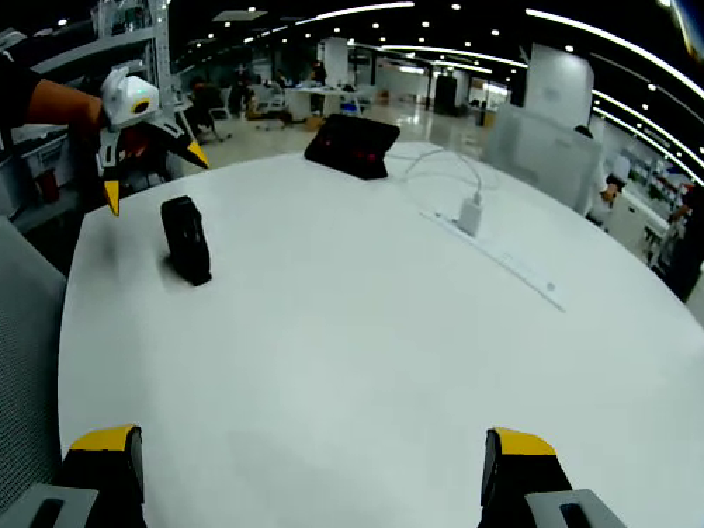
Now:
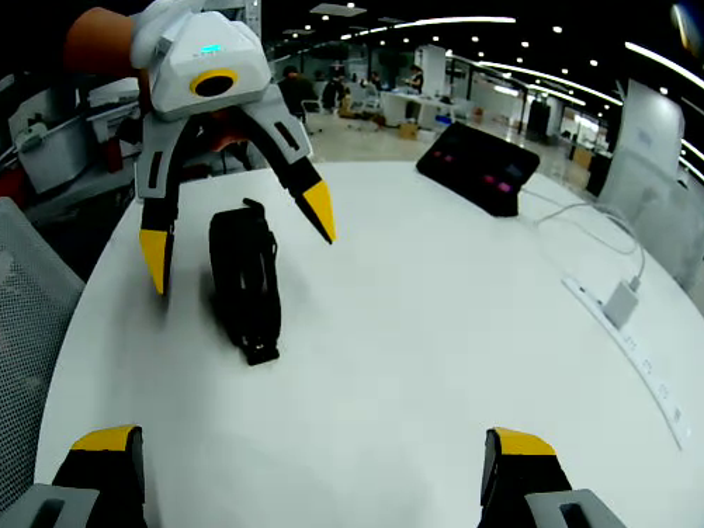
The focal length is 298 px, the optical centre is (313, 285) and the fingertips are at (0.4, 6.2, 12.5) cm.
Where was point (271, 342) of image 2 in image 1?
[206, 271]
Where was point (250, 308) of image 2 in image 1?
[189, 254]
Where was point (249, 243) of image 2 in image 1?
[184, 210]
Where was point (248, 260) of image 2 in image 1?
[186, 220]
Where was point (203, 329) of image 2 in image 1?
[163, 278]
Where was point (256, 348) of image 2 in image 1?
[196, 275]
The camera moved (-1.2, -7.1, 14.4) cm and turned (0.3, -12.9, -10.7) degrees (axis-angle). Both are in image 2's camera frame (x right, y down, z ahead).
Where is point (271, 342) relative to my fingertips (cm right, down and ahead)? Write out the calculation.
In image 1: (206, 271)
Lens distortion: small
Without the rotation = (206, 271) rotated by (-0.3, 12.9, 10.7) degrees = (281, 261)
Disparity in y = 261 - 342 = -81 px
Pixels from centre = 261 - 285 = -24 px
Depth = (focal length * move down - pixels from centre * move ahead) / disparity = (298 * (-7.1) - (-24) * 14.4) / (-81) = (-2115.8 - (-345.6)) / (-81) = -1770.2 / (-81) = 21.9 cm
Right of the camera ~ -3.2 cm
Down from the camera ~ 4.3 cm
From the fingertips = (right, down, depth) - fingertips = (-3.2, 4.3, 21.9) - (0.4, 6.2, 12.5) = (-3.6, -1.9, 9.4) cm
Between the fingers? no
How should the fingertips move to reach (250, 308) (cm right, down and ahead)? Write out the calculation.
In image 1: (189, 254)
Lens distortion: too large to triangulate
Depth ~ 20.5 cm
Right of the camera = (x - centre x) * depth / focal length = (250 - 313) * 20.5 / 298 = -4.3 cm
Down from the camera = (y - centre y) * depth / focal length = (308 - 285) * 20.5 / 298 = 1.6 cm
From the fingertips = (right, down, depth) - fingertips = (-4.3, 1.6, 20.5) - (0.4, 6.2, 12.5) = (-4.7, -4.6, 8.0) cm
Between the fingers? no
